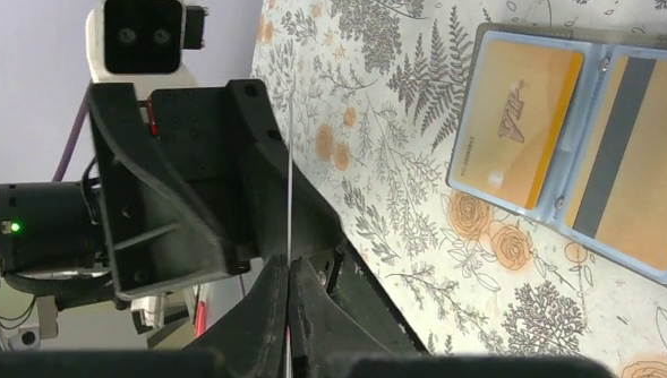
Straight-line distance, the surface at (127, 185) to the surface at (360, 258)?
The distance is about 277 millimeters.
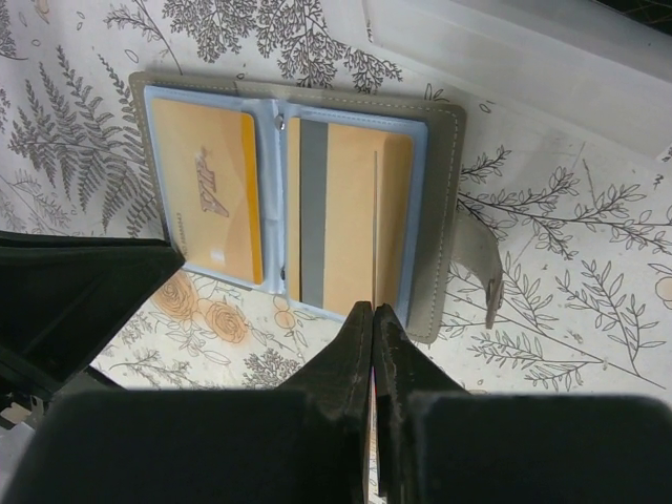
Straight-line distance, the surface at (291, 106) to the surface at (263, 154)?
The distance is about 25 millimeters.
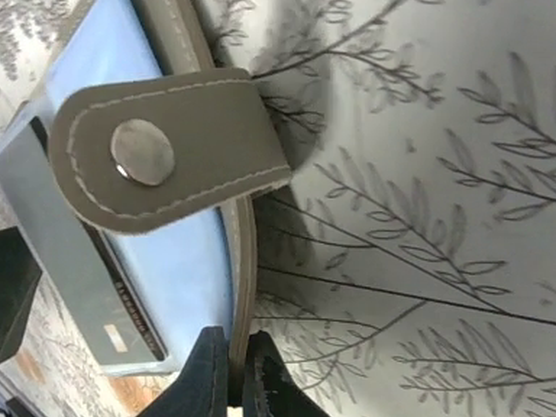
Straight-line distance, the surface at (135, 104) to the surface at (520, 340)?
The distance is about 74 millimeters.
